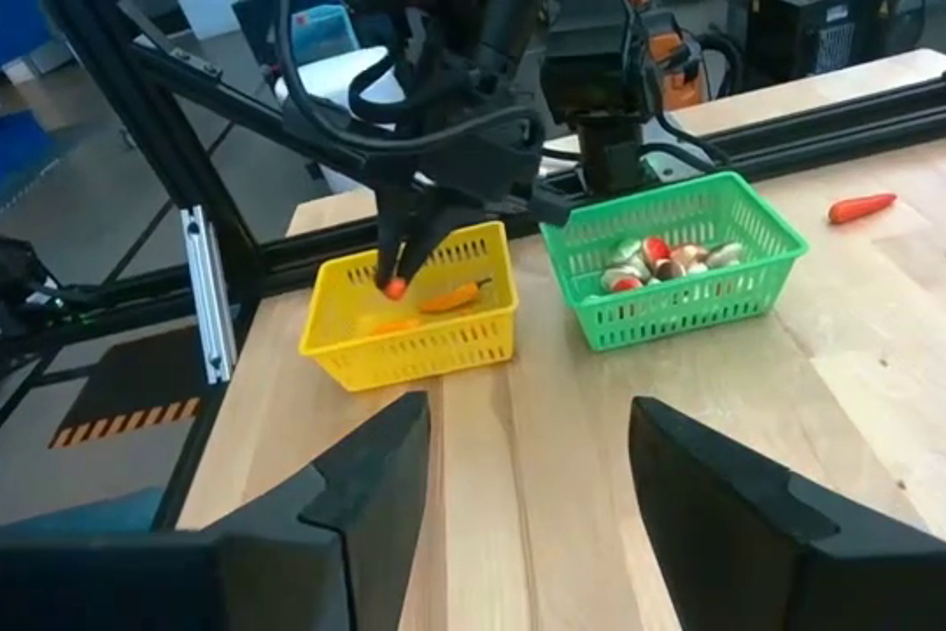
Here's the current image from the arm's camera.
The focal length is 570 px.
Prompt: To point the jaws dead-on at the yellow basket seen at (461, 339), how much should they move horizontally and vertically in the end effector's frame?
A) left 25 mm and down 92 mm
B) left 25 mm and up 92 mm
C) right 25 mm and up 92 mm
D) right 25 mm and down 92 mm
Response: A) left 25 mm and down 92 mm

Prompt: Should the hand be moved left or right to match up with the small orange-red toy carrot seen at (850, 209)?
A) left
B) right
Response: B) right

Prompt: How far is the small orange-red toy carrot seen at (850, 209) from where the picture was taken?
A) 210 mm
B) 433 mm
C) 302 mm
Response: B) 433 mm

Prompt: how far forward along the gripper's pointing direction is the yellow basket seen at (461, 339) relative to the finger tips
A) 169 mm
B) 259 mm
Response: B) 259 mm

